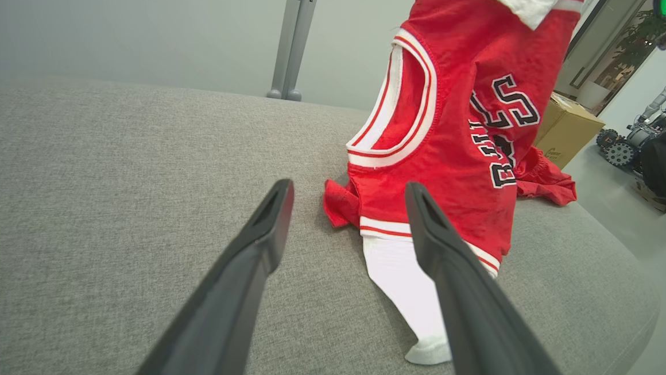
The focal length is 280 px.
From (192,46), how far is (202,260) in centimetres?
54.5

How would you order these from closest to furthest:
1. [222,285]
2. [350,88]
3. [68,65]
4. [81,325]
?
[222,285] < [81,325] < [68,65] < [350,88]

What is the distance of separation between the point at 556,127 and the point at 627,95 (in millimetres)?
2568

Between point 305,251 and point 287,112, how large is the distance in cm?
22.3

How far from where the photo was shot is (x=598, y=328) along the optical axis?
26.5 centimetres

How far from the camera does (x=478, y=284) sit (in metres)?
0.070

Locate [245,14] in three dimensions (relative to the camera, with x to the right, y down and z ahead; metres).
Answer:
(-0.181, -0.358, 0.562)

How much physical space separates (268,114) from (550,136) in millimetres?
1154

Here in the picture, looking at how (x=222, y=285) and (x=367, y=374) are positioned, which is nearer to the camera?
(x=222, y=285)

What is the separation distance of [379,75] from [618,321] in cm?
70.2

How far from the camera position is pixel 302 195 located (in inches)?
10.08

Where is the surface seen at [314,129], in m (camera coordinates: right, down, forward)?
(-0.023, -0.073, 0.354)

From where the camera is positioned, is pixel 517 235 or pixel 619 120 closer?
pixel 517 235

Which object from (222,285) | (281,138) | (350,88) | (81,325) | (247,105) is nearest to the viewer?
(222,285)

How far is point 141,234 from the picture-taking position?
184 mm

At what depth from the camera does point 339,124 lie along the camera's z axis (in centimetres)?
38.9

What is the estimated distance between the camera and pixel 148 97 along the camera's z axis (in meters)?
0.299

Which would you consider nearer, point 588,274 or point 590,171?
point 588,274

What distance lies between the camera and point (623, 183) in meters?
1.875

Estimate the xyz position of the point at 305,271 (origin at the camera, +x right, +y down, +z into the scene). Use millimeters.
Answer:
(-20, 61, 204)

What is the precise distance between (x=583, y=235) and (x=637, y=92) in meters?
3.324

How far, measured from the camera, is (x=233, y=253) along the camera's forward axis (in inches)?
3.09

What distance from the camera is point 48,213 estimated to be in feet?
0.569
